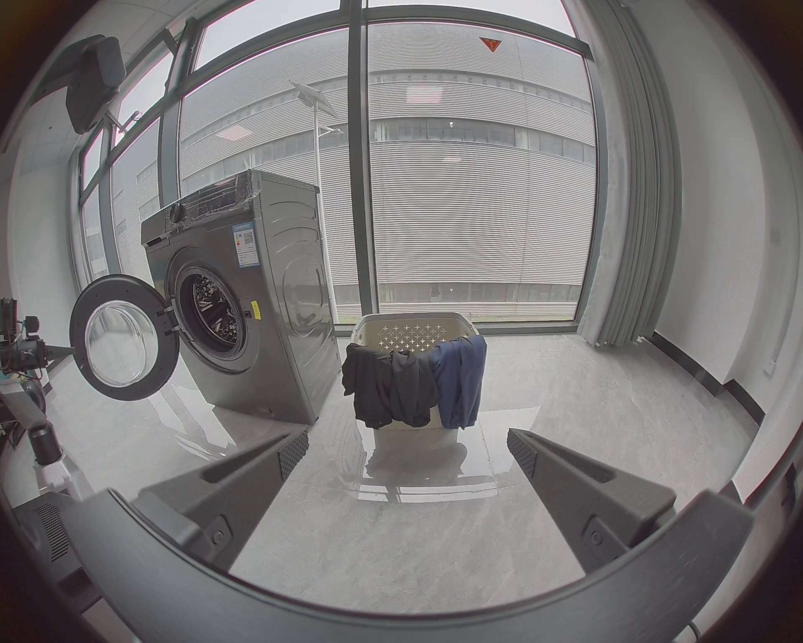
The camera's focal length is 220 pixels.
**From the camera's point of view, which is nearer: the blue cloth near 458,360 or the basket near 394,331?**
The blue cloth

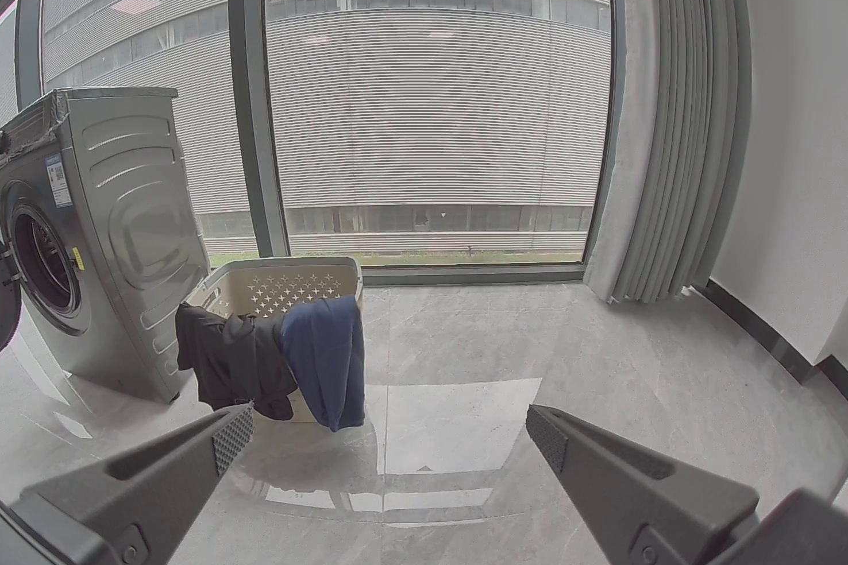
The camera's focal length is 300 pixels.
**From the camera's point of view, which is nearer: the blue cloth near 322,333 or the basket near 264,287?**
The blue cloth

